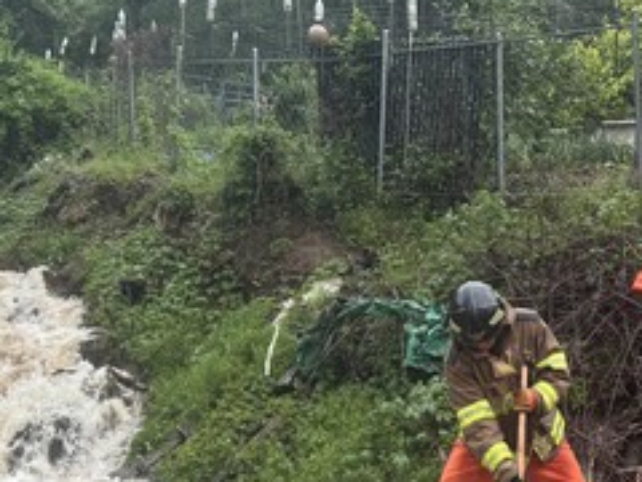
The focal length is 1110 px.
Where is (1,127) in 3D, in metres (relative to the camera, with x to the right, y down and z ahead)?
(-6.27, -2.22, 22.83)

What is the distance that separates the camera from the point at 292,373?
9.55 metres

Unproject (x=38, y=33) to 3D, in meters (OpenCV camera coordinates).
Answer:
(-8.95, -6.58, 37.02)

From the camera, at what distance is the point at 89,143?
21262 millimetres

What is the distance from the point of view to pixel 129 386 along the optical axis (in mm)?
11077

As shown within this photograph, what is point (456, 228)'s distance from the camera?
10320mm

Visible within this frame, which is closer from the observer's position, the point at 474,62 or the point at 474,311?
the point at 474,311

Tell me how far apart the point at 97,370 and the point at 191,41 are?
2505 cm

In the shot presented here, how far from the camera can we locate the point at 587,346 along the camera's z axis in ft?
25.2

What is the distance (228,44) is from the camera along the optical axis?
3577cm

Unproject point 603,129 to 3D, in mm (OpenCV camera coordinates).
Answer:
(2998, -1177, 11692)

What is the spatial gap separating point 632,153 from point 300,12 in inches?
993

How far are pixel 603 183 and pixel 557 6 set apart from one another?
26.7 ft

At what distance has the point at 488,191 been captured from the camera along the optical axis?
1066 centimetres

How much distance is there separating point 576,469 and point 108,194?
1254cm

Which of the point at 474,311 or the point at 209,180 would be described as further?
the point at 209,180

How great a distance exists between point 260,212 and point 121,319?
195cm

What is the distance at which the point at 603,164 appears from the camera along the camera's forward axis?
35.7 feet

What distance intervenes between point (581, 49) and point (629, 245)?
5161mm

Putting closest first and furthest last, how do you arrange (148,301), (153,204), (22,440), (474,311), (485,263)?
(474,311)
(485,263)
(22,440)
(148,301)
(153,204)

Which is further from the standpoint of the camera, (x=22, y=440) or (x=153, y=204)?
(x=153, y=204)

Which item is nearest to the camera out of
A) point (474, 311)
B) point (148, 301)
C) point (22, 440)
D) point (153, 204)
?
point (474, 311)

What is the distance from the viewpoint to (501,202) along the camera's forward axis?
10.2 m
